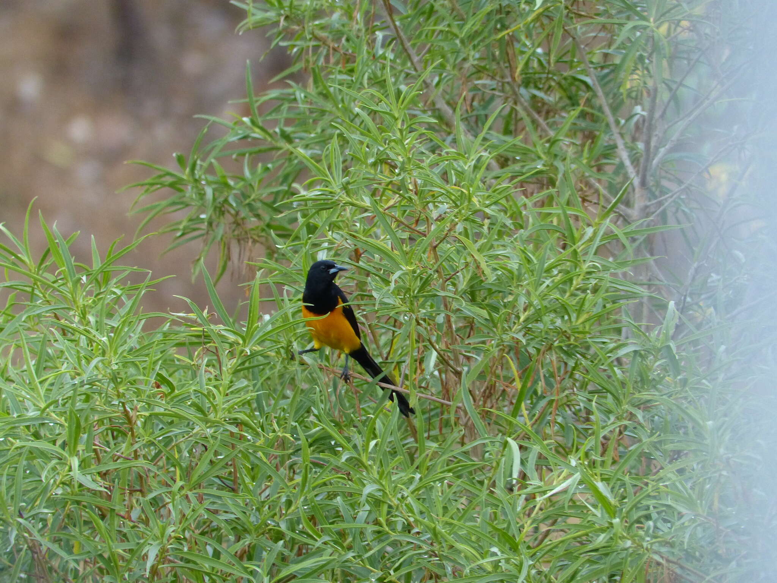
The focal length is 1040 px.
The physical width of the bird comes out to 7.4 centimeters.
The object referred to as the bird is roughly 19.0 centimeters long.
